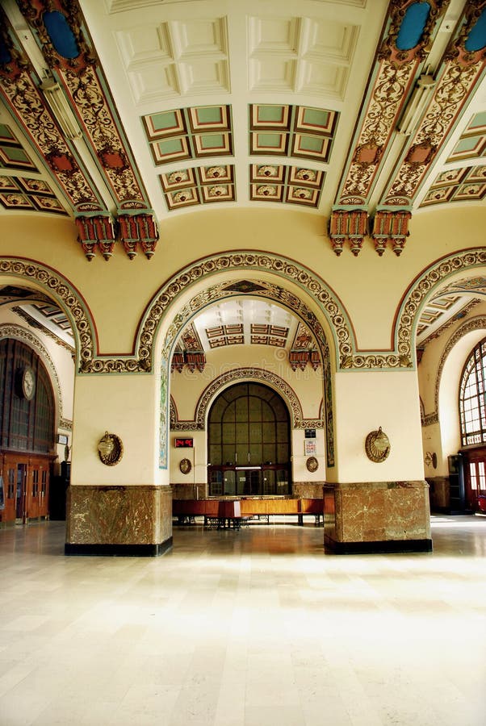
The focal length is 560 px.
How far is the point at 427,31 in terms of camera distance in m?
5.34

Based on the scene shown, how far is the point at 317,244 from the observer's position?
917 cm

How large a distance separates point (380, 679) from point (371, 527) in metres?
5.17

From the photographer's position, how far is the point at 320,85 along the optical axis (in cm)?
638

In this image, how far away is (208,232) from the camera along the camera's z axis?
929 centimetres

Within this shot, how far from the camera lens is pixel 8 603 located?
5.39 metres

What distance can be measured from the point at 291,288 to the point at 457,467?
31.4 feet

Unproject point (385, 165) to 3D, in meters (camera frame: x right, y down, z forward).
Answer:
(1.96, -2.72, 7.74)

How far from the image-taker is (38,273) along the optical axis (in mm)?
9023

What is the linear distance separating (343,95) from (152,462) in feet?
18.7

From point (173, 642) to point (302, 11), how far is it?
571 cm

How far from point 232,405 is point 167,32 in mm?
13588

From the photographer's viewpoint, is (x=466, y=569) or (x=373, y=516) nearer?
(x=466, y=569)

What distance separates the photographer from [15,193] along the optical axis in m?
8.41

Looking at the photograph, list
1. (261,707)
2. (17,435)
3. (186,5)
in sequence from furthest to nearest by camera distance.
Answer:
(17,435) > (186,5) > (261,707)

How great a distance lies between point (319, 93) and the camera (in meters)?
6.48

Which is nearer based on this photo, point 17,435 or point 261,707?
point 261,707

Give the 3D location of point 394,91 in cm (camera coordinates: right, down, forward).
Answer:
(168, -302, 625)

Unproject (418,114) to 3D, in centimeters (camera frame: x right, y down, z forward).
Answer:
(203, -287, 649)

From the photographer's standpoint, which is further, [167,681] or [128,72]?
[128,72]

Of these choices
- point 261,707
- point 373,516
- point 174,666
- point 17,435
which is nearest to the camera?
point 261,707

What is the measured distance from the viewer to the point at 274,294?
992 centimetres

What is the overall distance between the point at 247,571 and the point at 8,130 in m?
6.23
